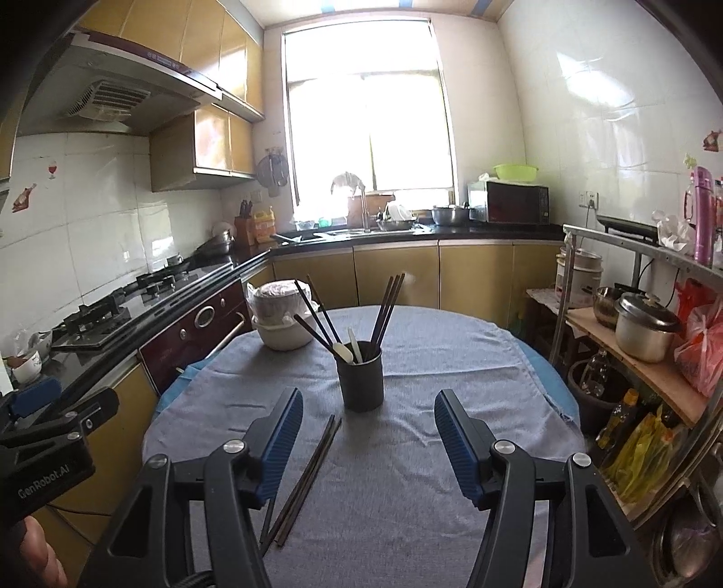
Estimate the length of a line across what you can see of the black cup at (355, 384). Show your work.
Real size ≈ 7.2 cm
Endpoints: (341, 387), (382, 379)
Apparent size = sqrt((382 - 341)^2 + (387 - 379)^2) = 42 px
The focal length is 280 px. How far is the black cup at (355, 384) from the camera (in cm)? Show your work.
Depth = focal length * real size / apparent size = 280 * 7.2 / 42 = 48.0 cm
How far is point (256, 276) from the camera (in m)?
1.17
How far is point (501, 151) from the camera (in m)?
1.54
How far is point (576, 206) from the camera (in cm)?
112.7
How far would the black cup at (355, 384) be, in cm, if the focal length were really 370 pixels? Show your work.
Depth = focal length * real size / apparent size = 370 * 7.2 / 42 = 63.4 cm
